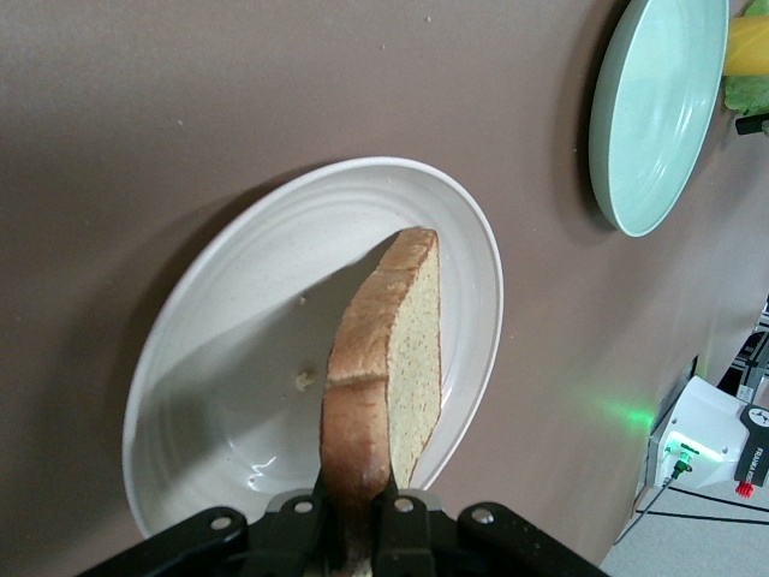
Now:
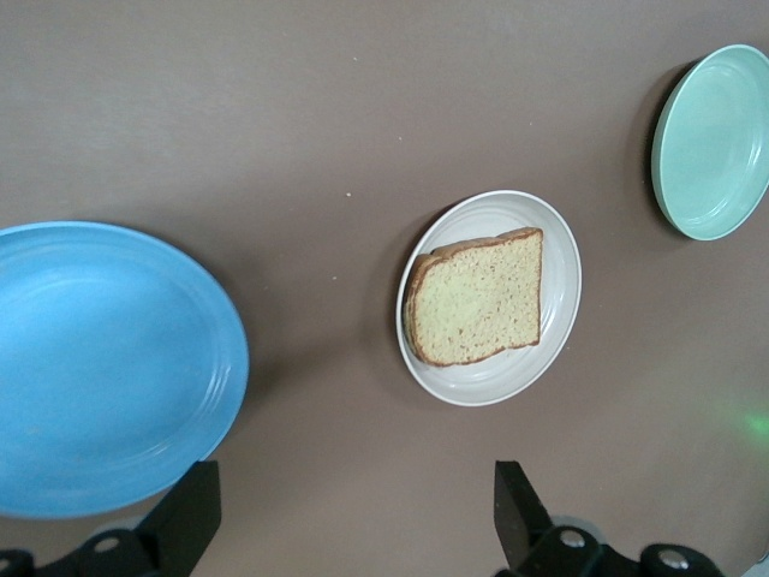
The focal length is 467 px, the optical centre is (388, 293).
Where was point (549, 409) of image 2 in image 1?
[444, 494]
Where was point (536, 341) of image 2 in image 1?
[438, 417]
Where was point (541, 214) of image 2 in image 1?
[443, 202]
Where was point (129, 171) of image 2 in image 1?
out of view
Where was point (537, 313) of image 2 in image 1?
[439, 373]
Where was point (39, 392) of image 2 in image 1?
out of view
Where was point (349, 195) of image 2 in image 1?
out of view
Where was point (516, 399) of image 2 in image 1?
hidden
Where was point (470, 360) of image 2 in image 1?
hidden
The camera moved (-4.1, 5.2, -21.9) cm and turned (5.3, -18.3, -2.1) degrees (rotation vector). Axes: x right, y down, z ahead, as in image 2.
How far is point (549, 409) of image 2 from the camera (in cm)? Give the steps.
In image 1: (444, 494)
Lens distortion: small
Without the rotation = (444, 494) rotated by (-5.3, 18.3, 2.1) degrees = (605, 576)
Disparity in y = 576 - 409 = 167 px
Pixels from centre = 576 - 293 = 283 px
Depth = (focal length × move down - pixels from centre × move ahead) / disparity = (467 × 5.2 - 283 × (-21.9)) / 167 = (2428.4 - (-6197.7)) / 167 = 8626.1 / 167 = 51.7 cm
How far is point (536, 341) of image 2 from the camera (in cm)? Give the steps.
In image 1: (438, 417)
Lens distortion: small
Without the rotation = (438, 417) rotated by (-5.3, 18.3, 2.1) degrees = (598, 484)
Disparity in y = 484 - 341 = 143 px
Pixels from centre = 484 - 293 = 191 px
Depth = (focal length × move down - pixels from centre × move ahead) / disparity = (467 × 5.2 - 191 × (-21.9)) / 143 = (2428.4 - (-4182.9)) / 143 = 6611.3 / 143 = 46.2 cm
